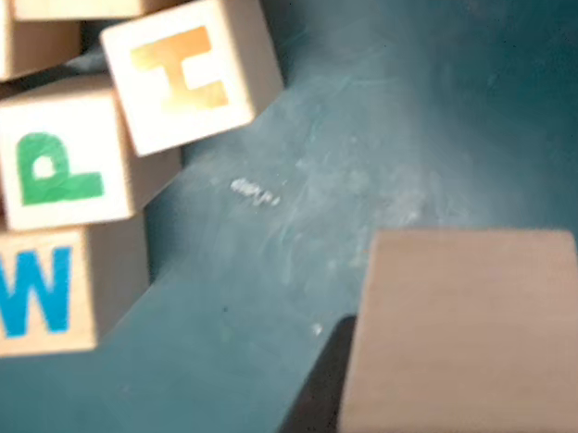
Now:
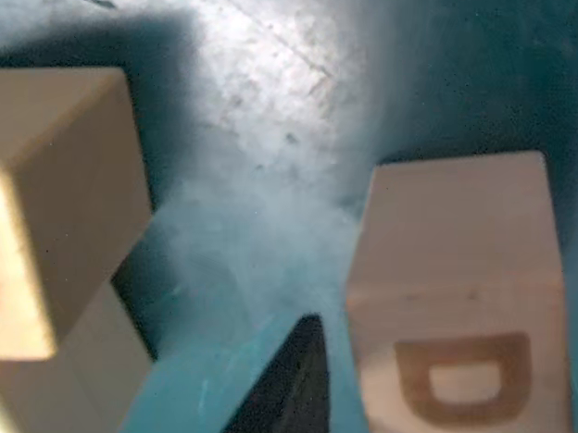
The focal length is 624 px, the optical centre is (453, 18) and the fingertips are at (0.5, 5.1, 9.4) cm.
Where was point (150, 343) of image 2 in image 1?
[284, 72]
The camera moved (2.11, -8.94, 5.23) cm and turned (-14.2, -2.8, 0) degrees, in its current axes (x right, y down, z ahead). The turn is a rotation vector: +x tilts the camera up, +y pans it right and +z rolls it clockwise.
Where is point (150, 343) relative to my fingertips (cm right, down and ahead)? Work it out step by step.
Match in image 1: (284, 72)
Lens distortion: small
Corrected for the turn = (284, 72) rotated by (14.2, 2.8, 0) degrees = (315, -83)
Shift in y = -83 − 343 = -426 px
Pixels from centre = -83 − 18 = -101 px
Depth = (focal length × move down − pixels from centre × move ahead) / shift = (624 × (-8.94) − (-101) × 5.23) / (-426) = (-5578.56 − (-528.23)) / (-426) = -5050.33 / (-426) = 11.9 cm
Right of the camera ≈ -5.8 cm
Down from the camera ≈ 5.8 cm
Offset = (right, down, depth) − fingertips = (-5.8, 5.8, 11.9) − (0.5, 5.1, 9.4) = (-6.3, 0.7, 2.5) cm
Is that point where the fingertips would close? no
